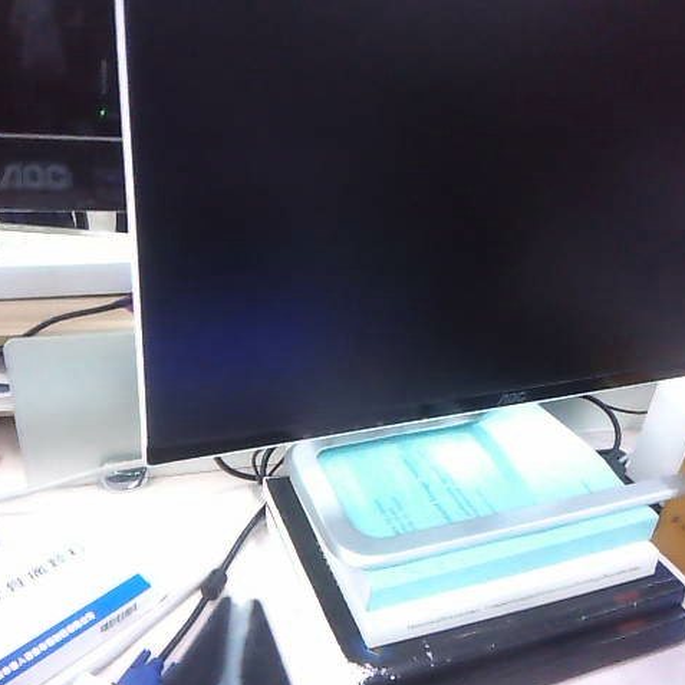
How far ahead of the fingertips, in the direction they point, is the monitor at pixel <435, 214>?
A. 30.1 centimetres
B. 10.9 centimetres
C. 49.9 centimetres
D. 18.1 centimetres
A. 30.1 centimetres
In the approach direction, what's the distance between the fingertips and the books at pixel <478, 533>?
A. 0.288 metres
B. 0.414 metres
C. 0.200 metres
A. 0.288 metres
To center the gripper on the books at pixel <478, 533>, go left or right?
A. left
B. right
B. right
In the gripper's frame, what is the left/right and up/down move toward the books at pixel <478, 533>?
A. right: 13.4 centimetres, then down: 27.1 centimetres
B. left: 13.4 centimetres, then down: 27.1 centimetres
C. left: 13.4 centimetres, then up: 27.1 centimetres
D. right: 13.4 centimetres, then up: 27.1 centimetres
A. right: 13.4 centimetres, then down: 27.1 centimetres
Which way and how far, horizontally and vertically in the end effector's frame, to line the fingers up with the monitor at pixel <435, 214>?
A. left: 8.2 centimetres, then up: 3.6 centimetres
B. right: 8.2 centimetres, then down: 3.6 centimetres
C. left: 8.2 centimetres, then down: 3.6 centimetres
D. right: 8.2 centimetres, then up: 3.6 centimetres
B. right: 8.2 centimetres, then down: 3.6 centimetres
